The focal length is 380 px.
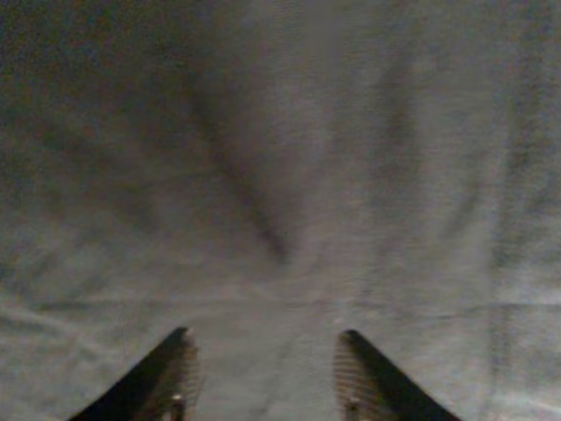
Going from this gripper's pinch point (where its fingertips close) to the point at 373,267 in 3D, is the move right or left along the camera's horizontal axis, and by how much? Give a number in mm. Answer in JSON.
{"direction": "right", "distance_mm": 32}

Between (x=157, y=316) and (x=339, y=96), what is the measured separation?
98mm

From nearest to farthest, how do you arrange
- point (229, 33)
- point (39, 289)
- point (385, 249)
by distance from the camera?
point (229, 33)
point (385, 249)
point (39, 289)

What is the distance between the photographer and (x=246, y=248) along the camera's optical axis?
119 mm

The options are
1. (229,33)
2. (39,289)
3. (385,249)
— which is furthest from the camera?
(39,289)

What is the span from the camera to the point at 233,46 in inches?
3.65

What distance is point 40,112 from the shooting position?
0.106 metres

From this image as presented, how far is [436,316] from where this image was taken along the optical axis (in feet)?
0.402

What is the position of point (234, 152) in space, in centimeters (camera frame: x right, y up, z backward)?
(-1.3, 1.6, -10.5)

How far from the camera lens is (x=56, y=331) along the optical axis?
14.5cm

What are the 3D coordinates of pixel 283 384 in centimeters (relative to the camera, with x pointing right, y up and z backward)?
(0.1, -6.6, -14.4)

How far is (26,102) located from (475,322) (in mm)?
151

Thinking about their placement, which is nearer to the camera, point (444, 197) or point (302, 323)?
point (444, 197)

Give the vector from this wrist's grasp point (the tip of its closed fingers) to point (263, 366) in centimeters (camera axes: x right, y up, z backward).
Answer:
(-0.2, -2.3, -4.6)

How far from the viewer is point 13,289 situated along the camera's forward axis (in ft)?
0.452

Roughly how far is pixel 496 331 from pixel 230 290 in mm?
86

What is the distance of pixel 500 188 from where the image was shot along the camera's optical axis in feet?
0.335

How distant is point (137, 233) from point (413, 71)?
9.2 centimetres

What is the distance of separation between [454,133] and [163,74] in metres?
0.076

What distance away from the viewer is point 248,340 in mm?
136

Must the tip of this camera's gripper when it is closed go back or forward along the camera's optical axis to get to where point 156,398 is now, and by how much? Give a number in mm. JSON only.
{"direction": "back", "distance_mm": 30}

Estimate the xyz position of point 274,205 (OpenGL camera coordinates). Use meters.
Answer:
(-0.002, 0.002, -0.111)

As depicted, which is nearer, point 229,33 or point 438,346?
point 229,33

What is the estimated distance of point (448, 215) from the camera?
0.350ft

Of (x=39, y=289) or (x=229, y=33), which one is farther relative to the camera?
(x=39, y=289)

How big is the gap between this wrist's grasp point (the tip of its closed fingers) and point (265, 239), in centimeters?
3.4

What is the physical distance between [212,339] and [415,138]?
0.097 m
